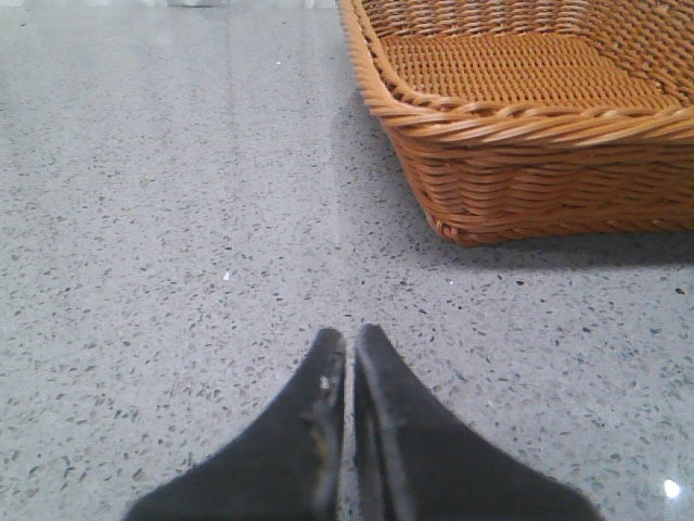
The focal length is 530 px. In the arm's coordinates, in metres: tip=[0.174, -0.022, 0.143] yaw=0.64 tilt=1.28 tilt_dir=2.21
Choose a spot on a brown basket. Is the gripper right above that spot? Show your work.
Brown basket: at (538, 118)
Where the gripper would land: (338, 487)
Error right in the picture: about 0.059 m
Error up in the picture: about 0.084 m
Picture right, in the arm's axes = (cos(yaw), sin(yaw)) = (cos(0.64), sin(0.64)) = (0.802, 0.597)
Picture up, in the arm's axes = (-sin(yaw), cos(yaw)) = (-0.597, 0.802)
Move = error right * picture right + error up * picture up = 0.059 * (0.802, 0.597) + 0.084 * (-0.597, 0.802) = (-0.003, 0.103) m
Goal = tip + move = (0.174, -0.022) + (-0.003, 0.103) = (0.171, 0.081) m
Length of the move = sqrt((-0.003)^2 + 0.103^2) = 0.103 m
Lined up (within 0.02 m)? 0.103 >= 0.02, so no
